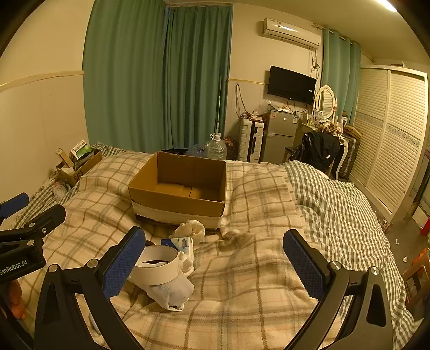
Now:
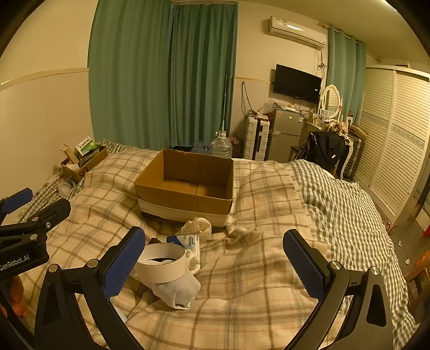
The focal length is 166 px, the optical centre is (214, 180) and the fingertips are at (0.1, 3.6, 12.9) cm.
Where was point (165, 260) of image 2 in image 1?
[158, 263]
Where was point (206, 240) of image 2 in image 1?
[200, 243]
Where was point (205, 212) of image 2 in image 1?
[198, 215]
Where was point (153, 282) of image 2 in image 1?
[147, 284]
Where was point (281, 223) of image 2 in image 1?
[274, 224]
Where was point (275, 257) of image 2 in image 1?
[268, 259]
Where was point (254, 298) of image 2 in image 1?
[247, 300]
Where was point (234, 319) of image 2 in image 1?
[227, 321]
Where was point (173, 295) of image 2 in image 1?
[166, 297]
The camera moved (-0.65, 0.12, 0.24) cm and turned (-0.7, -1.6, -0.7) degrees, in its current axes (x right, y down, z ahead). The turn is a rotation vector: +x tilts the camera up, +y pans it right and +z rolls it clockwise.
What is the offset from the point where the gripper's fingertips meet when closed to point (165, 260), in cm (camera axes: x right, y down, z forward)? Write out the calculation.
Same point in image 1: (158, 263)
Lens distortion: too large to triangulate
Depth ≈ 23.4 cm
Right of the camera ≈ -7.9 cm
Down from the camera ≈ 12.7 cm
From the fingertips = (right, down, depth) - fingertips = (-7.9, 12.7, 23.4) - (0.1, 3.6, 12.9) = (-8.0, 9.1, 10.5) cm
Between the fingers? no
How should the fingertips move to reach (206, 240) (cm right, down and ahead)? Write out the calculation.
Same point in image 1: (200, 243)
Lens distortion: small
With the camera's turn undone = (200, 243) rotated by (0.7, 1.6, 0.7) degrees = (204, 240)
Disparity in x = 204 - 206 = -2 px, too small to triangulate
Depth ≈ 35.1 cm
Right of the camera ≈ -1.8 cm
Down from the camera ≈ 13.3 cm
From the fingertips = (right, down, depth) - fingertips = (-1.8, 13.3, 35.1) - (0.1, 3.6, 12.9) = (-1.9, 9.7, 22.2) cm
Between the fingers? no
